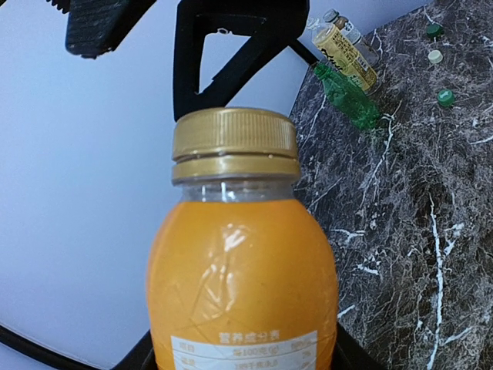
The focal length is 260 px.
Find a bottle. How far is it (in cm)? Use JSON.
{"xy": [242, 280], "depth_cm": 5.6}
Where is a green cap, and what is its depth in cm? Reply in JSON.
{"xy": [445, 96], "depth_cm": 32.2}
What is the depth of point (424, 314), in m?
0.228
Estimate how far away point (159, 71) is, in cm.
63.3
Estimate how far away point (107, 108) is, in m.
0.563
